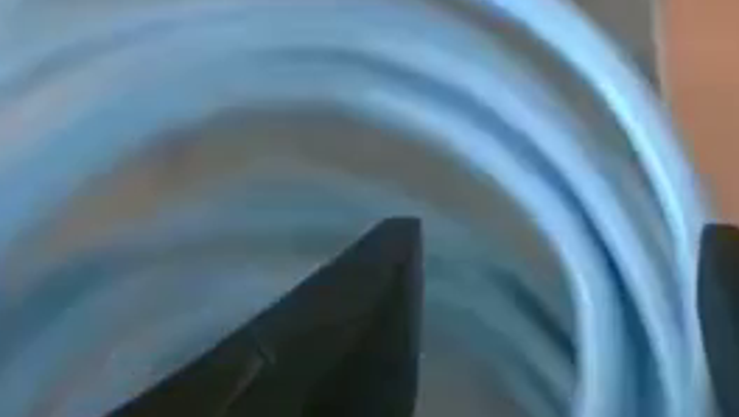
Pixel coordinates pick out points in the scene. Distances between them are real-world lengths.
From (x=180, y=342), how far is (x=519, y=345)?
69 mm

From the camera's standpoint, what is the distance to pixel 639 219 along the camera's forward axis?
132 millimetres

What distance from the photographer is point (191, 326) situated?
7.68 inches

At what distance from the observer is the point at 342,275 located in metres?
0.091

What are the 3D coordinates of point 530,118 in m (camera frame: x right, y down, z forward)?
(0.025, -0.014, 0.139)

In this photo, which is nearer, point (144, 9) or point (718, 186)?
point (144, 9)

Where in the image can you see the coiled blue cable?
(412, 152)

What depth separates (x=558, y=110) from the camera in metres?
0.138

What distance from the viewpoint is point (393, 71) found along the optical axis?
5.93 inches

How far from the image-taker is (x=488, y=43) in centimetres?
14.2

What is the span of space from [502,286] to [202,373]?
113 mm

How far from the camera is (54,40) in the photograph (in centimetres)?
15.5

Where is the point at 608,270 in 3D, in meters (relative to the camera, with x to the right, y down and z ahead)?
(0.036, 0.009, 0.134)

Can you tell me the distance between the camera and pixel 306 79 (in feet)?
0.514

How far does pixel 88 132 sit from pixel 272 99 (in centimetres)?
3.1

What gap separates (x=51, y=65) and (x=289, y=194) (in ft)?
0.167
